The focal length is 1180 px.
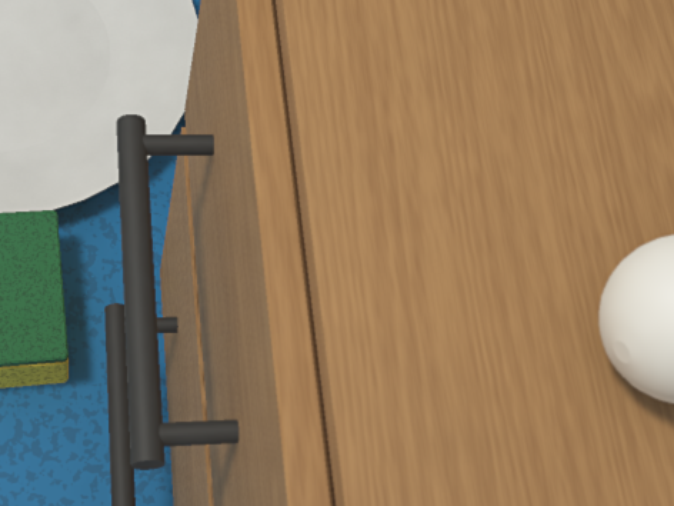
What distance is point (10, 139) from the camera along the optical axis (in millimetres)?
711

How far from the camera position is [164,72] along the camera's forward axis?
741 millimetres

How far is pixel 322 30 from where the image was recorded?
1.193ft

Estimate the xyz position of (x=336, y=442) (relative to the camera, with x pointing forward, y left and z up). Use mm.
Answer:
(305, 0, -49)

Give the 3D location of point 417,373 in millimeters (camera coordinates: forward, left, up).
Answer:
(317, -22, -32)

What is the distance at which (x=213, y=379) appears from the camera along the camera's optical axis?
0.45 m

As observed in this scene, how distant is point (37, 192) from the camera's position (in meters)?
0.68

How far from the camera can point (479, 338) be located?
326mm

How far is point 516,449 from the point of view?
0.31 metres

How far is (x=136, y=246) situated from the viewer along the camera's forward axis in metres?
0.41

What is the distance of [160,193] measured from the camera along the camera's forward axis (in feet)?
2.36

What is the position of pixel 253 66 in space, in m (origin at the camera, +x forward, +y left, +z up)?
(0.367, 0.026, 0.058)

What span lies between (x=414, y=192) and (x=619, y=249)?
0.06 meters
